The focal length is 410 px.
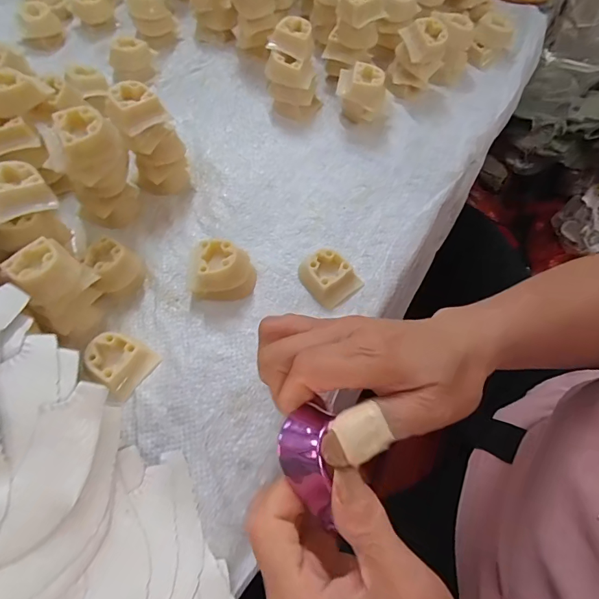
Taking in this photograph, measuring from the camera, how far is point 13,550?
0.195m

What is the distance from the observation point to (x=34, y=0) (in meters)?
0.455

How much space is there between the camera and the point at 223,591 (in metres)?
0.228

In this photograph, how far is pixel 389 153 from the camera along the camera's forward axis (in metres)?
0.395

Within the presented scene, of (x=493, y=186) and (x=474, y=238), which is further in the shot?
(x=493, y=186)

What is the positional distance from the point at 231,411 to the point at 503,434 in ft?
0.784

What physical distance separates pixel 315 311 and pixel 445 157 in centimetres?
21.1

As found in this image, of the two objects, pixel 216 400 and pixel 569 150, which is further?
pixel 569 150

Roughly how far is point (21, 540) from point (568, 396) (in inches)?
14.42

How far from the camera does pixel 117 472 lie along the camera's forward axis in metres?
0.229

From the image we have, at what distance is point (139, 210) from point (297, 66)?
197 millimetres

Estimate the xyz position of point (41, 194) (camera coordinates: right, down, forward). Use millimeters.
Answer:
(-173, -70, 277)

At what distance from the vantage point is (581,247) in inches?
42.34

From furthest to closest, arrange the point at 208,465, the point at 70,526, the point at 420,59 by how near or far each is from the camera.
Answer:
1. the point at 420,59
2. the point at 208,465
3. the point at 70,526

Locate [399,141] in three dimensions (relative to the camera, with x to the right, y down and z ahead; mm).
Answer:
(97, -154, 402)

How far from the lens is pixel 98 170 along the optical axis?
28.3cm

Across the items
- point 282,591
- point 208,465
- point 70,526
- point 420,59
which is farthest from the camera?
point 420,59

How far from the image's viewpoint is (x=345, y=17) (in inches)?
15.28

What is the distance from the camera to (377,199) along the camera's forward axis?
36.7cm

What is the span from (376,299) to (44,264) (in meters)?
0.227

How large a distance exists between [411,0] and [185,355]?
1.366 ft

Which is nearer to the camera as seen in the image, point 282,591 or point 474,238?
point 282,591

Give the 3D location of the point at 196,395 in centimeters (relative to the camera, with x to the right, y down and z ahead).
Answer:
(-7.0, 6.5, 27.9)
